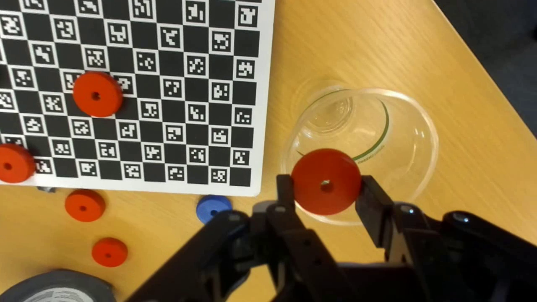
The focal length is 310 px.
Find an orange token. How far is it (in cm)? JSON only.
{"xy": [326, 165], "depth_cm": 16.1}
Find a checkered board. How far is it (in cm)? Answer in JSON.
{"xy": [262, 125], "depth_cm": 27.2}
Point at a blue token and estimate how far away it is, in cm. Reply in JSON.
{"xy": [209, 206], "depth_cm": 31.9}
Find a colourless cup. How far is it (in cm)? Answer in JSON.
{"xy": [404, 146], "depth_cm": 30.4}
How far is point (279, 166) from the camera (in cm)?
31.1
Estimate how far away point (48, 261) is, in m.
0.360
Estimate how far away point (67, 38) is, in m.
0.240
